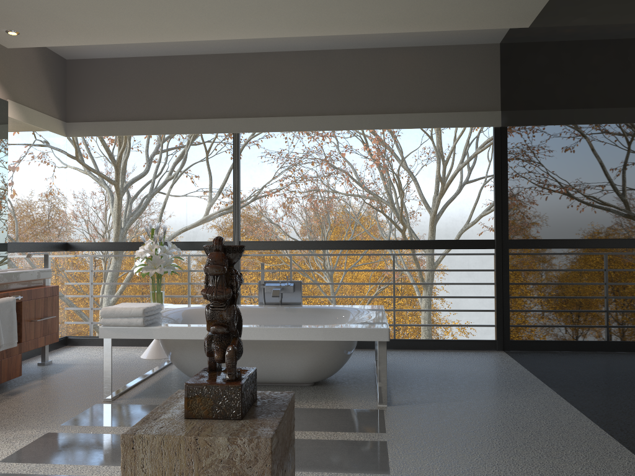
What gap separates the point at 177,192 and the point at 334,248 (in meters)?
3.09

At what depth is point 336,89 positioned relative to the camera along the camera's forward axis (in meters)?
5.50

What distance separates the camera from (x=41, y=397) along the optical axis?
381 centimetres

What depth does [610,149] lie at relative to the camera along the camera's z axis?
2.96m

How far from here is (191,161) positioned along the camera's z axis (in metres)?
7.82

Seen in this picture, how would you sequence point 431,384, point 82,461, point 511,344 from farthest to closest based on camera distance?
point 511,344 > point 431,384 > point 82,461

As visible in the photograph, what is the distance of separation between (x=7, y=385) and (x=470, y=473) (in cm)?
344

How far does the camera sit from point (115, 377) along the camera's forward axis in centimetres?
438

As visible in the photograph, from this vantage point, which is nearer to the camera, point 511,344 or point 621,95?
point 621,95

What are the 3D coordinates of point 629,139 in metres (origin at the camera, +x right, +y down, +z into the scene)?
(1.56, -0.46, 2.75)

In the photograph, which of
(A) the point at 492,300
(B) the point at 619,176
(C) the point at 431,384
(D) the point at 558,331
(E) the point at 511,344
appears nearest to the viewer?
(B) the point at 619,176

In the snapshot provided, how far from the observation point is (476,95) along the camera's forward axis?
5382 millimetres

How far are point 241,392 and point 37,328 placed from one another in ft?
12.9

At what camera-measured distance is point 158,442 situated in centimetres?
103

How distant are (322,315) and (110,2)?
2.91 m

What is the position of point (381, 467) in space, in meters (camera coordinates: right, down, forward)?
(0.30, 1.11, 2.59)

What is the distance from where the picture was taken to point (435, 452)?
2763 mm

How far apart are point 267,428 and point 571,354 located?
3.05 meters

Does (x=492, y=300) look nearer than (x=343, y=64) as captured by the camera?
No

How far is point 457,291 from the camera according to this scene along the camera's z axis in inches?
278

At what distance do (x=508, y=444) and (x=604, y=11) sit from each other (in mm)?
2397

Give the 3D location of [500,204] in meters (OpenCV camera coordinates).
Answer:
(1.78, -0.28, 5.35)
